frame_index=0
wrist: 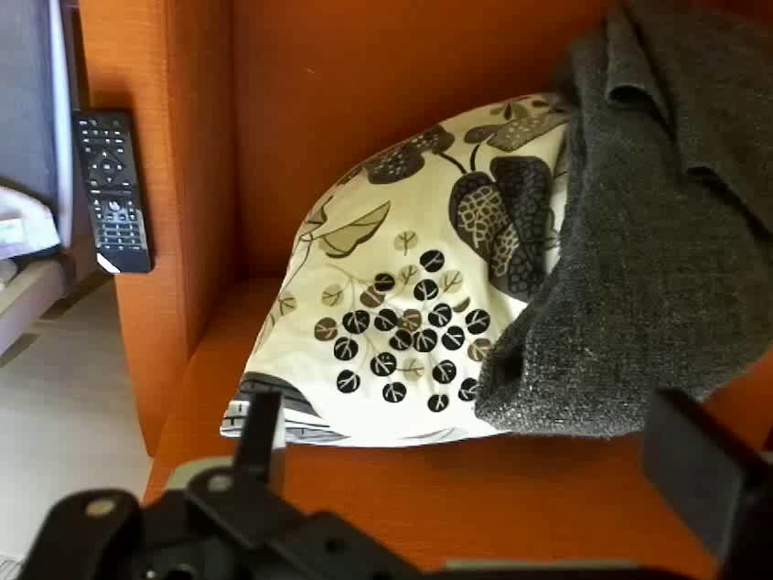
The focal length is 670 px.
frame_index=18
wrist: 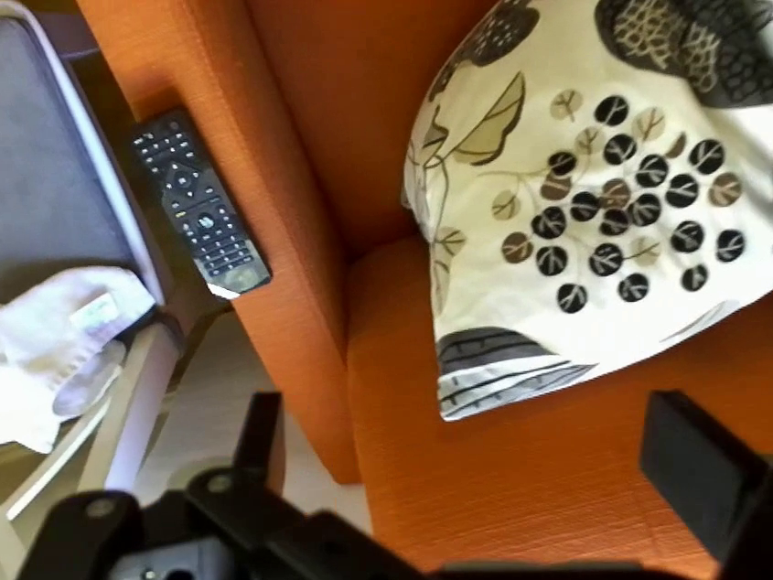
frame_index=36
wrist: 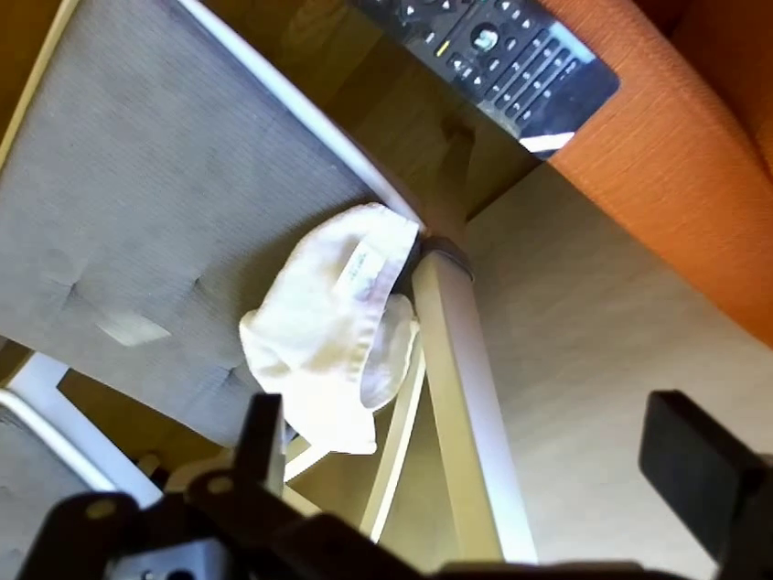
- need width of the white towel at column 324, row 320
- Approximately 14.3 centimeters.
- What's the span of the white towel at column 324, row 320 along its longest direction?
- It's about 22.9 centimeters long.
